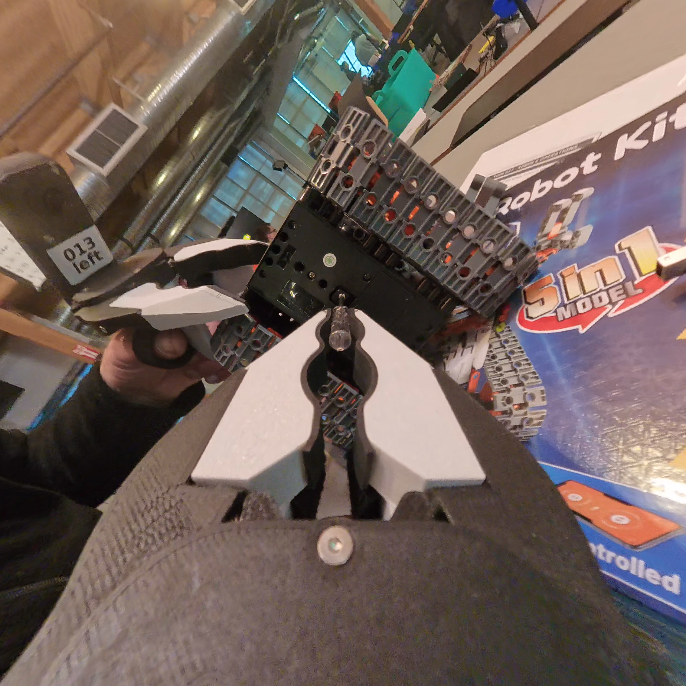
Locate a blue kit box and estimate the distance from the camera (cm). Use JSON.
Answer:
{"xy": [600, 330], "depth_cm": 12.3}

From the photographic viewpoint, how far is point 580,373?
4.76 inches

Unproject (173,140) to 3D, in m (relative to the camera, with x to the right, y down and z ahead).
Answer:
(-2.692, -3.223, 4.689)

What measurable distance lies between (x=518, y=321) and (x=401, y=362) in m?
0.096

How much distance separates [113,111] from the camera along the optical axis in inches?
111.05

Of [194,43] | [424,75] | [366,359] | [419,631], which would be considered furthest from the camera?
[194,43]

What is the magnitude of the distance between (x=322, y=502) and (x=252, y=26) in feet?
18.697

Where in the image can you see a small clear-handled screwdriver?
(338, 330)

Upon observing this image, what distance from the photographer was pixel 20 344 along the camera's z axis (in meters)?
3.876

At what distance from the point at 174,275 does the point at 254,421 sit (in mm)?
207

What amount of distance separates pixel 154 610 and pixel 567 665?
5.6 centimetres

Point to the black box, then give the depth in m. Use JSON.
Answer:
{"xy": [330, 268], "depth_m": 0.160}

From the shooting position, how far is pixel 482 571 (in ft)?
0.155

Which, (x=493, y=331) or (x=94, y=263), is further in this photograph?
(x=94, y=263)

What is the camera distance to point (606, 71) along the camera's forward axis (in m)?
0.284

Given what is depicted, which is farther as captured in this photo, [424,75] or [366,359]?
[424,75]

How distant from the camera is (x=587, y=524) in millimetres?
99

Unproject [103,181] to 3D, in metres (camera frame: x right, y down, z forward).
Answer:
(-2.345, -1.588, 2.891)

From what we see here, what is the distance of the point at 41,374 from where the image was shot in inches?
157.03

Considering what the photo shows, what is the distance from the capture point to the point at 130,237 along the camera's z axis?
16.075ft
